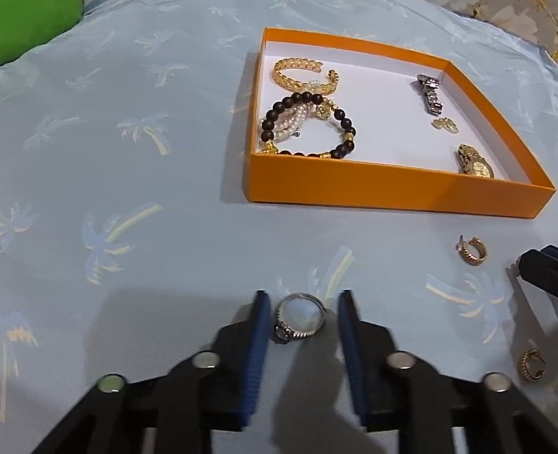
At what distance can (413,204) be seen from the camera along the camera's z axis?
0.557 feet

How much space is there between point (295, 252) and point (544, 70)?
0.686 meters

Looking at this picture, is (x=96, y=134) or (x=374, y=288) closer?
(x=374, y=288)

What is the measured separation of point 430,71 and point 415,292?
0.899 feet

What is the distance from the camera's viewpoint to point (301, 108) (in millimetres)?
208

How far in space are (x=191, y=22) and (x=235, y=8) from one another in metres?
0.075

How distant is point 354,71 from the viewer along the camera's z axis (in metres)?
0.286

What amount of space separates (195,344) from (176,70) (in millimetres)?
241

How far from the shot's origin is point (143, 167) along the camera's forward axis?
0.585ft

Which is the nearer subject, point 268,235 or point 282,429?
point 282,429

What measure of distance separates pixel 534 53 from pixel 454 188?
60.6cm

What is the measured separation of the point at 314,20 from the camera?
35.7 centimetres

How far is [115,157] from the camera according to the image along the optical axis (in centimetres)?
18.1

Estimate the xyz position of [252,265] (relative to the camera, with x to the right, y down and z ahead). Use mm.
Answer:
(-12, 17, 145)

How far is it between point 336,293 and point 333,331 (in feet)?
0.062

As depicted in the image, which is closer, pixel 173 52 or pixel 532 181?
pixel 532 181

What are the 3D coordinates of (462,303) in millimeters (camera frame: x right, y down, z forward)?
(91, 39, 140)

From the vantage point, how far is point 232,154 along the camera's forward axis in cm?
19.2

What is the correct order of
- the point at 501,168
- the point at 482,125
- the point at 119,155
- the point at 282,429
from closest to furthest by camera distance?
the point at 282,429 < the point at 119,155 < the point at 501,168 < the point at 482,125

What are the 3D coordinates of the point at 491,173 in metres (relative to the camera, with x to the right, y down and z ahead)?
(0.152, -0.038, 0.191)

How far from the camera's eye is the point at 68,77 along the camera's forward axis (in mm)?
248

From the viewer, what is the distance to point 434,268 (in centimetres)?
15.2

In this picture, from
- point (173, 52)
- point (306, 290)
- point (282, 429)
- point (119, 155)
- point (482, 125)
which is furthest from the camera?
point (173, 52)
